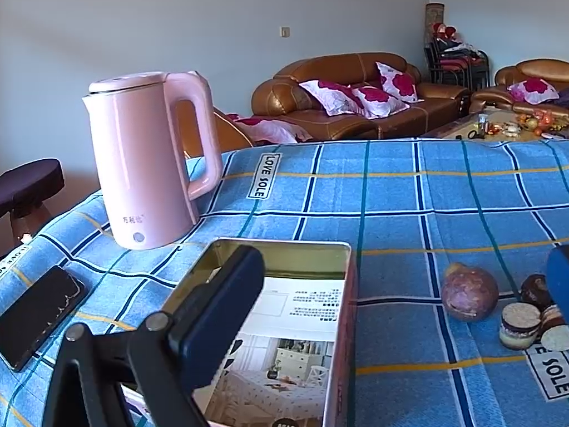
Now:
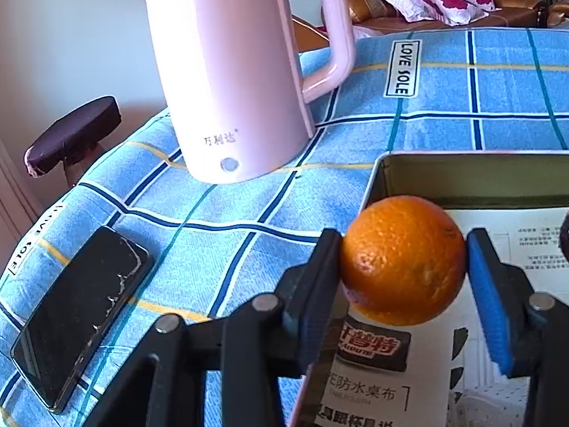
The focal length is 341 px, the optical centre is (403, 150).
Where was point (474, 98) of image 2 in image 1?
[307, 201]
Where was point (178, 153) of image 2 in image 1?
[108, 225]
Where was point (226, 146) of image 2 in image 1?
[136, 224]
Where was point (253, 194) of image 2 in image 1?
[151, 257]
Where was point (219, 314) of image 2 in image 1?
[120, 320]
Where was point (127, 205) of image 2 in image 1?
[73, 255]
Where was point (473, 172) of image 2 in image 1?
[271, 254]
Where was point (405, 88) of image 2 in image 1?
[262, 192]
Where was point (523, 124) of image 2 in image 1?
[336, 221]
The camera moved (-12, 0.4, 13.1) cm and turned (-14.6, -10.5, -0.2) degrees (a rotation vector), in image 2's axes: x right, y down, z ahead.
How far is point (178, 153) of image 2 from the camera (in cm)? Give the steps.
Same point in image 1: (108, 225)
Lens distortion: too large to triangulate
Depth ≈ 30.7 cm
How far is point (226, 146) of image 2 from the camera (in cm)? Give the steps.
Same point in image 1: (136, 224)
Lens distortion: too large to triangulate
Depth ≈ 25.9 cm
